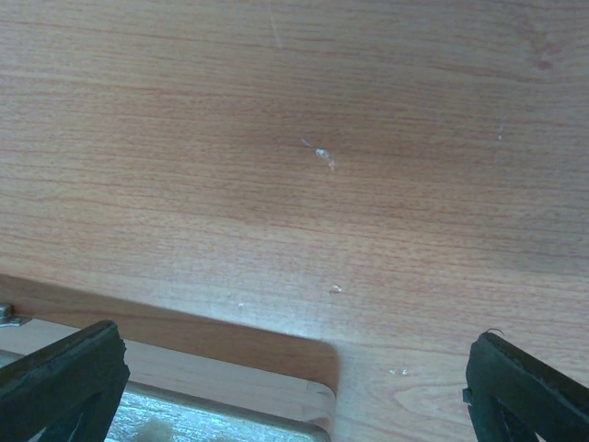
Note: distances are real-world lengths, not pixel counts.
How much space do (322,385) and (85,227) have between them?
0.359ft

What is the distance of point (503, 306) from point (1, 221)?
19.3 centimetres

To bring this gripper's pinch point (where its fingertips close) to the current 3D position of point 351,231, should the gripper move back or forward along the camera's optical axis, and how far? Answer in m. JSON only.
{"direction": "forward", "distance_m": 0.027}

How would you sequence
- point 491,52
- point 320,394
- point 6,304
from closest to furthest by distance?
point 491,52 < point 320,394 < point 6,304

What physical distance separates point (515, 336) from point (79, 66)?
17.7 cm

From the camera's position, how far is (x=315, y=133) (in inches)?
4.64

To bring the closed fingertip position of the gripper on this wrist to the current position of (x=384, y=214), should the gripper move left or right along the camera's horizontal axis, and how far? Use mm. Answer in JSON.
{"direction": "right", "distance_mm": 28}

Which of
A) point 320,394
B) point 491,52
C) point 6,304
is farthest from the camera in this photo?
point 6,304

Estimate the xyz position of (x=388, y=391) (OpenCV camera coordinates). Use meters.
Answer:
(0.035, 0.063, 0.132)

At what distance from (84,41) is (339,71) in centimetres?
8.9

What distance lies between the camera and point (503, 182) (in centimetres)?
11.1

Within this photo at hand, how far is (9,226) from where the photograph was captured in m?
0.144

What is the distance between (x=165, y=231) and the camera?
0.439 ft

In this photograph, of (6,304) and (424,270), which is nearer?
(424,270)

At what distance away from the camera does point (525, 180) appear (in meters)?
0.110

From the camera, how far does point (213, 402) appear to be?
0.118 meters

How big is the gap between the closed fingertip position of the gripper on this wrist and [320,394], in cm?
4.6

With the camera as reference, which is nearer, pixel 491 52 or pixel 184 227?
pixel 491 52

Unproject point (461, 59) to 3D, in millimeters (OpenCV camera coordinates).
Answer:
(50, -48, 106)

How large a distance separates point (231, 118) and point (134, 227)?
5.6cm

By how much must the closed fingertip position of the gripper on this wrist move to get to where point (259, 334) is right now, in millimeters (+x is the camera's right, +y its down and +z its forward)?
(-14, 9, 41)

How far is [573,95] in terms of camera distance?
0.104 m

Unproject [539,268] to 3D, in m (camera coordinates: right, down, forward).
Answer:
(0.079, 0.015, 0.115)

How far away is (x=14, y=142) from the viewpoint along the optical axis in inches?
5.36

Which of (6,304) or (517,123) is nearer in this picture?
(517,123)

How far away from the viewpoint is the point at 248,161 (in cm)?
12.3

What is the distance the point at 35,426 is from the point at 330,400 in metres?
0.095
